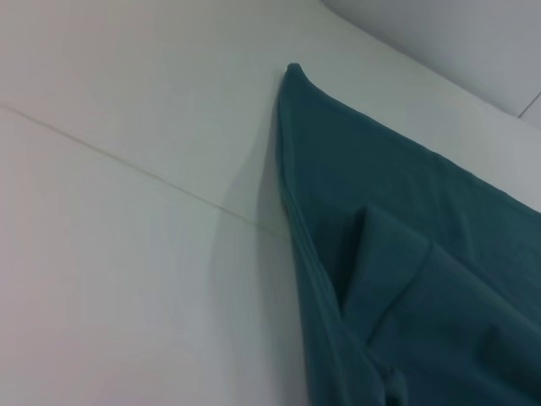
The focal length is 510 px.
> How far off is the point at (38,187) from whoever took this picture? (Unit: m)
about 0.258 m
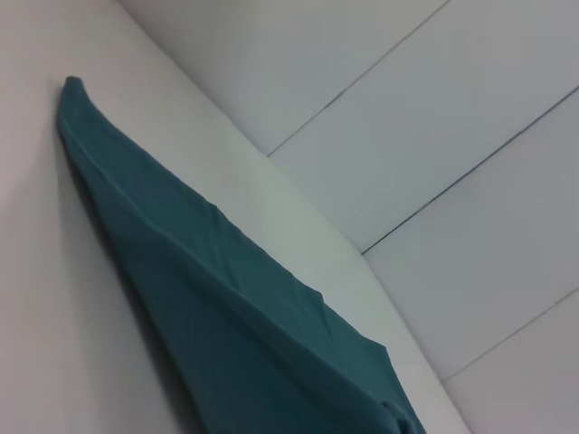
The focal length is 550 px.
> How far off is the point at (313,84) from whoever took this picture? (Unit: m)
about 1.076 m
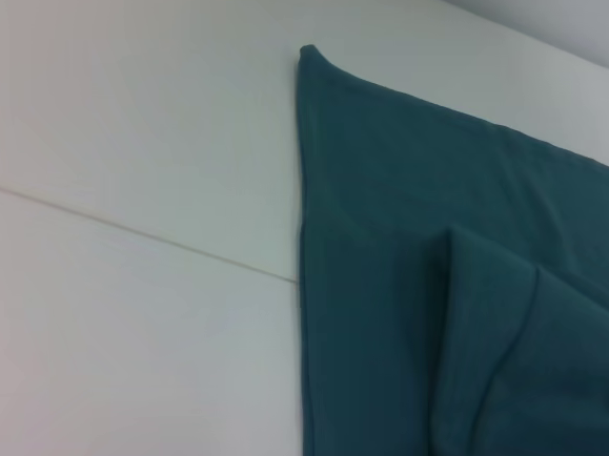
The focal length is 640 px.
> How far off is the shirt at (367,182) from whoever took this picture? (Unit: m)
about 0.405 m
